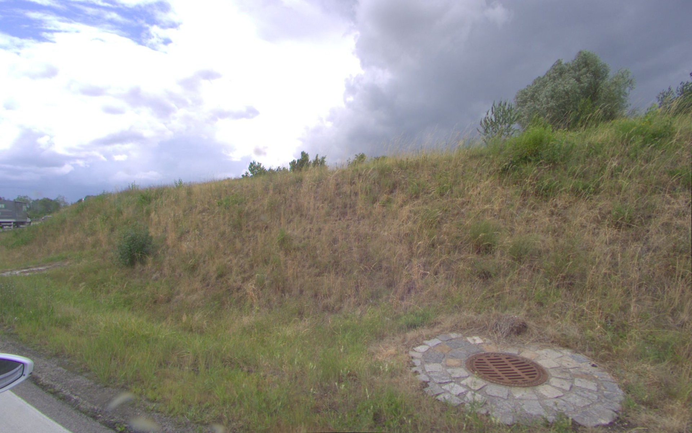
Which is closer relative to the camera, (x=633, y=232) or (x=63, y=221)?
(x=633, y=232)

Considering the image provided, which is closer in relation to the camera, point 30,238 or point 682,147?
point 682,147

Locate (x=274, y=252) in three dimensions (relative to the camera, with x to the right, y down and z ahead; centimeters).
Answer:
(-171, 67, 847)

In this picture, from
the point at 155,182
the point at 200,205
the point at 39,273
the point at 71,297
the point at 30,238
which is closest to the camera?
the point at 71,297

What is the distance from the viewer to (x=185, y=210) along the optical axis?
44.6 ft

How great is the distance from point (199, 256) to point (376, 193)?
5131 millimetres

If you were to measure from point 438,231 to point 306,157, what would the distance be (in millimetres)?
52022

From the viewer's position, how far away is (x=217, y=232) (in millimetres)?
10730

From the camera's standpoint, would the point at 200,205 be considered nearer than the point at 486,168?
No

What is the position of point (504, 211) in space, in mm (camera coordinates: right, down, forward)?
(3132, -220, 7018)

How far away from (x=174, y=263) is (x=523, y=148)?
9548mm

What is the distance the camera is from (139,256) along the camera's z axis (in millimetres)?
10819

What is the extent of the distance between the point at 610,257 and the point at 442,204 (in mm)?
3191

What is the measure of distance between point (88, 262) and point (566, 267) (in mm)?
13110

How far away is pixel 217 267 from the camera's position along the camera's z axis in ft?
29.0

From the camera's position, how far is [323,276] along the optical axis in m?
7.31

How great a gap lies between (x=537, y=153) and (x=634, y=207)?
9.19 ft

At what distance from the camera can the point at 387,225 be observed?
797cm

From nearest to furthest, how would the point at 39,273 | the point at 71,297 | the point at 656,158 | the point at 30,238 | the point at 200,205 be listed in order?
the point at 656,158 → the point at 71,297 → the point at 39,273 → the point at 200,205 → the point at 30,238

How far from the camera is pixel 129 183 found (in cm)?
1876

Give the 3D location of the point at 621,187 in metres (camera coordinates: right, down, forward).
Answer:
(5.08, -0.63, 6.53)

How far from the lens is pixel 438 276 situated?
20.4 ft

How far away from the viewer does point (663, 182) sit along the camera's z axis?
20.9ft
